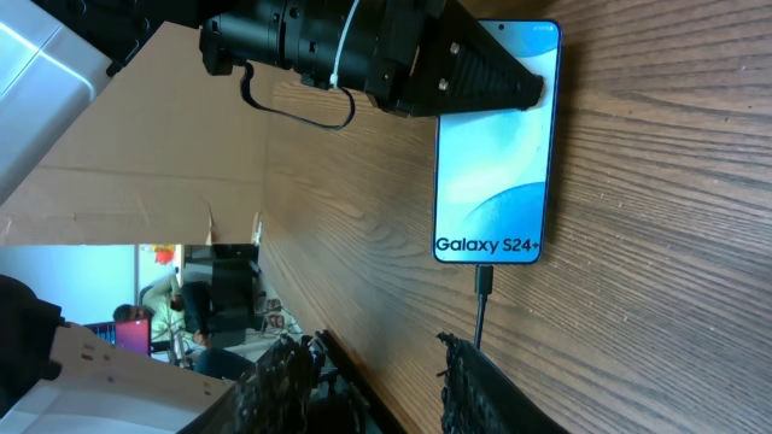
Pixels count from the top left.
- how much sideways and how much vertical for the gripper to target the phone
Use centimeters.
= right by 7.1 and up by 0.9
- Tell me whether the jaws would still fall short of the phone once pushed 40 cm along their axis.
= no
